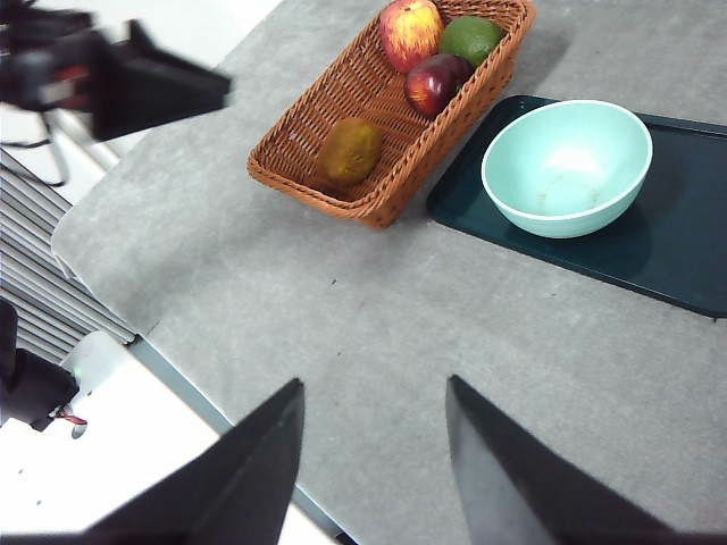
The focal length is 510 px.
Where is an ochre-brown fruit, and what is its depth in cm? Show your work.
Pixel: (349, 150)
Edges: (334, 184), (366, 120)
Span in pixels = sqrt((366 - 334)**2 + (184 - 120)**2) = 72 px
True span ~ 7.0 cm
Depth = focal length * true span / span in pixels = 510 * 7.0 / 72 = 49.6 cm
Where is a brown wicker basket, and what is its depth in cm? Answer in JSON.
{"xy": [341, 102], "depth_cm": 57.8}
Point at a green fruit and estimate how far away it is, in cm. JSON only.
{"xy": [471, 36], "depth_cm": 50.2}
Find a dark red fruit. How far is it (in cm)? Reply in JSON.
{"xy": [435, 83], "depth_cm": 48.8}
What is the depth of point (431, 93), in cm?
49.2
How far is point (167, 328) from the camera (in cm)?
53.4
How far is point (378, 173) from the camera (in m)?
0.526
